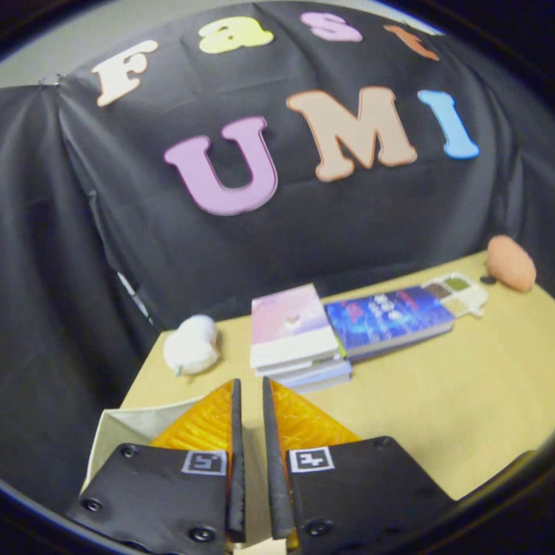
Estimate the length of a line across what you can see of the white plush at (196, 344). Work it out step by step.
Actual size ≈ 12.2 cm
Edges: (163, 347), (216, 343)
Size in the image = √((216 - 163)² + (347 - 343)²) = 53 px
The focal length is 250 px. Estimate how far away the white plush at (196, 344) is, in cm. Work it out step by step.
Distance = focal length · actual size / size in the image = 250 · 12.2 / 53 = 57.5 cm
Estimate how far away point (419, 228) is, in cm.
68.0
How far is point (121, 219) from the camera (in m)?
0.739
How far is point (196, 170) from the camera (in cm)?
66.5
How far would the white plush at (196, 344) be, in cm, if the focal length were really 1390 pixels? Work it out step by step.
Distance = focal length · actual size / size in the image = 1390 · 12.2 / 53 = 320.0 cm
